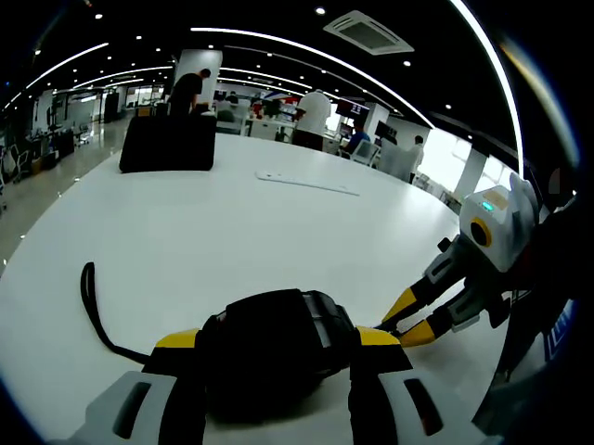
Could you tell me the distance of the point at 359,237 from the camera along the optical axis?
1.026 feet

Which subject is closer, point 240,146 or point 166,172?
point 166,172

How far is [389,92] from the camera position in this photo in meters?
3.927

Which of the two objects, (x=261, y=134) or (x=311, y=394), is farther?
(x=261, y=134)

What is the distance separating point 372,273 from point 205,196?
0.917ft

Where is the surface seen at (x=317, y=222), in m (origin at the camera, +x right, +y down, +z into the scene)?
(0.051, -0.019, 0.317)

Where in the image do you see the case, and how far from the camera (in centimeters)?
[274,348], 7.3 centimeters

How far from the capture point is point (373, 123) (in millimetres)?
5307

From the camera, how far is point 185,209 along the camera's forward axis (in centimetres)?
25.5

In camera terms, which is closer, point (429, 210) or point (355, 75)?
point (429, 210)

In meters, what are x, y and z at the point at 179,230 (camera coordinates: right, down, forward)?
(-0.134, -0.004, 0.220)

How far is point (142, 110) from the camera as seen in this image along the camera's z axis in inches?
125.95

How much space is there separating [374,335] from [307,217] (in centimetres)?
24.9

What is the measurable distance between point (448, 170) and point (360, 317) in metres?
6.034

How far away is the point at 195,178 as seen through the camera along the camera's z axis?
34.0 cm

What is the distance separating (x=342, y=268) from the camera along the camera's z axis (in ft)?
0.787

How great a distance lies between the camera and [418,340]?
138 millimetres

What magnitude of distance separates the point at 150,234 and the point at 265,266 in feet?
0.488
